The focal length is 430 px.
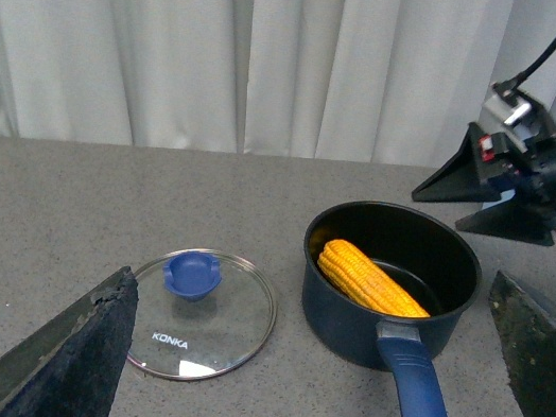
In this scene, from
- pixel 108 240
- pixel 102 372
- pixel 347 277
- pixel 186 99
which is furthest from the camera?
pixel 186 99

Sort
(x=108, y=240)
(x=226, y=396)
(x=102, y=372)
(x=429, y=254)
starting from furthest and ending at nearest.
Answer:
(x=108, y=240), (x=429, y=254), (x=226, y=396), (x=102, y=372)

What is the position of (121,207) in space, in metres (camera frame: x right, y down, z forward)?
(-0.218, -0.001, 0.585)

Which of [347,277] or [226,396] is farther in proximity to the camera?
[347,277]

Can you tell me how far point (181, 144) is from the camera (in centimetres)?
73.8

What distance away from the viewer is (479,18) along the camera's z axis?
602 millimetres

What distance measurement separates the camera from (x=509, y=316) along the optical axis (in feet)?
0.302

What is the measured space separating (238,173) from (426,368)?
450 millimetres

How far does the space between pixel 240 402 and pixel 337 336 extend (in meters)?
0.105

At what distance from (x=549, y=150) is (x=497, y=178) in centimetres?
4.8

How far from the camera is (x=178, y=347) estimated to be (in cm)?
40.0

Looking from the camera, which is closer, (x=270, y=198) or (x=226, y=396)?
(x=226, y=396)

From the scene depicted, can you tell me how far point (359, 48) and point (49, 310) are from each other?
0.523m

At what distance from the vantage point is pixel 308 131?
2.356 ft

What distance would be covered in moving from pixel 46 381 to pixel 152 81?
26.74 inches

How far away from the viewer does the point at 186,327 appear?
1.381 ft

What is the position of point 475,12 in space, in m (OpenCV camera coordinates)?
(0.280, -0.278, 0.597)

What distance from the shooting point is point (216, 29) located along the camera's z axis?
0.617 metres

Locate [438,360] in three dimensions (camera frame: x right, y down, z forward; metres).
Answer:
(0.156, 0.148, 0.413)

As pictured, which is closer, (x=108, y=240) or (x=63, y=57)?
(x=108, y=240)

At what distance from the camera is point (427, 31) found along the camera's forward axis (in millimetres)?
619

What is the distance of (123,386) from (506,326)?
353 millimetres

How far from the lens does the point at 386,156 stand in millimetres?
745
